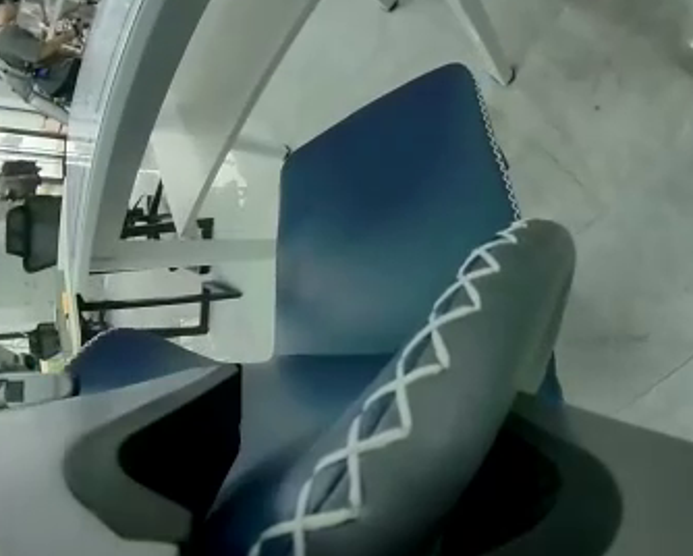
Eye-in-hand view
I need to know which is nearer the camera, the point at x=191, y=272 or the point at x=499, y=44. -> point at x=499, y=44
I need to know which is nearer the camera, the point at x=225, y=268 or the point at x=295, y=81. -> point at x=295, y=81
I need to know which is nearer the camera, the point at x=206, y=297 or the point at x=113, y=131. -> point at x=113, y=131
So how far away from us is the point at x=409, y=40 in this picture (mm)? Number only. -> 793
